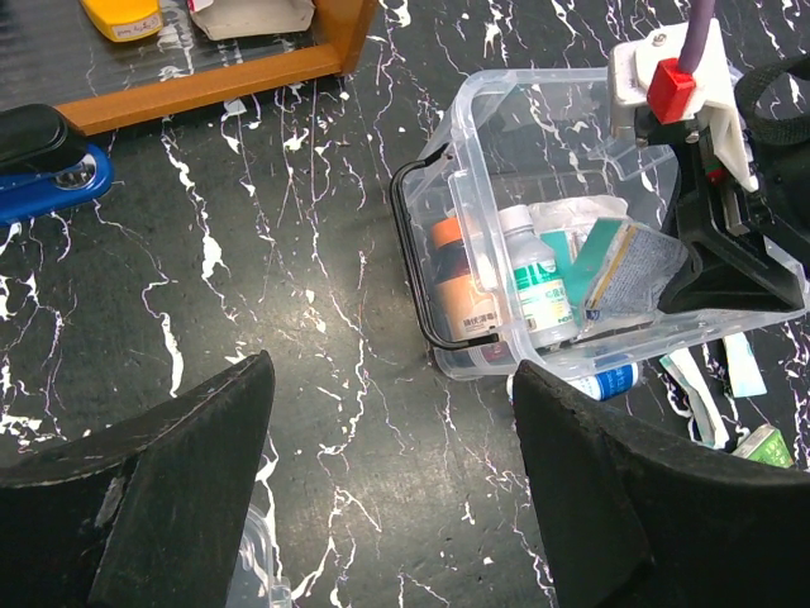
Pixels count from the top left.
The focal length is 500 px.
Query: If the blue stapler near x=51, y=171 is nudged a bit to the left in the camera view, does the horizontal gap between it and the orange-capped bottle near x=460, y=279 shrink?
Result: no
Query: Which of the gripper's sides, right or left, faces away from the orange-capped bottle near x=460, y=279 from the wrist camera's view?
Result: left
Query: If the blue stapler near x=51, y=171 slid a bit leftward in the camera's view, would the room between it and the gripper become larger or smaller?
Result: larger
